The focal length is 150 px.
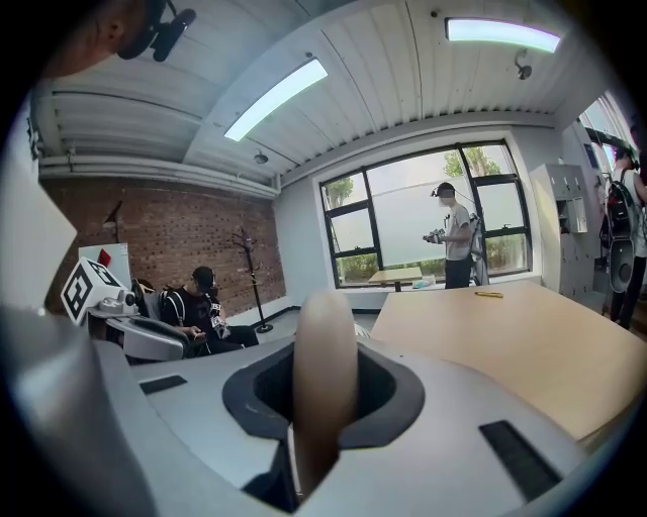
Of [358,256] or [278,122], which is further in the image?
[358,256]

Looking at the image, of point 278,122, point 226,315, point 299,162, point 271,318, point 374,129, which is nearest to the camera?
point 278,122

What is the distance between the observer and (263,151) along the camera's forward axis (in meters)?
2.030

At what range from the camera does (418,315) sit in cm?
63.7

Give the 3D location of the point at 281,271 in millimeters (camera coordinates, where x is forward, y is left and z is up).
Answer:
(3329, 1016, -243)

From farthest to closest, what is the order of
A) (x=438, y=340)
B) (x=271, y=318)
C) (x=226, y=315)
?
1. (x=271, y=318)
2. (x=226, y=315)
3. (x=438, y=340)

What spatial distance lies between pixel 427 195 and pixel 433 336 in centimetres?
243.2

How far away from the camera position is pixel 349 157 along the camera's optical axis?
7.524ft

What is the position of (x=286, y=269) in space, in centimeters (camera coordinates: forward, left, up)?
(330.4, 89.3, -19.6)

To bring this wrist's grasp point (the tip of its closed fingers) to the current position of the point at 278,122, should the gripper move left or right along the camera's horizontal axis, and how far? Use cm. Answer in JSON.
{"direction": "left", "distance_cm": 61.4}

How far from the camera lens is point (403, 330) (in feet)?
1.803

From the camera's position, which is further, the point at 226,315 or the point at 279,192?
the point at 279,192

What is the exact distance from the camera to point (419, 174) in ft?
6.890

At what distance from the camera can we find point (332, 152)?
2312mm

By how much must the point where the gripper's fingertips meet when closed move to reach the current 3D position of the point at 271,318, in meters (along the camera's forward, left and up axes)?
(2.816, 1.133, -1.144)

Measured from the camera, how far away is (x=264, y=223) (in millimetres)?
3010

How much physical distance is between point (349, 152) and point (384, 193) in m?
0.896

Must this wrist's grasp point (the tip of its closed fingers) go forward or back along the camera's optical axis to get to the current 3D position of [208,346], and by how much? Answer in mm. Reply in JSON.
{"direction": "forward", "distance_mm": 838}

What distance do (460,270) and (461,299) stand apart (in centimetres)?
93.1

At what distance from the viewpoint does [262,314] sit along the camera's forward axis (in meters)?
2.410

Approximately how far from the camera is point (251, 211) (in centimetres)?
273.3

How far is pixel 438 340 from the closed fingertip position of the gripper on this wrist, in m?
0.549

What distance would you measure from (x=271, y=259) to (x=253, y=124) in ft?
7.892

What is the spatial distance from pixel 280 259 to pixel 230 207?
1.472 metres

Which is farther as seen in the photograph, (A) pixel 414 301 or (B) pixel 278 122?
(B) pixel 278 122

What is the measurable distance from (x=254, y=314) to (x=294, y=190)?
2561mm

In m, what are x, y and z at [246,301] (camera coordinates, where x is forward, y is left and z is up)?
(2.491, 1.439, -0.734)
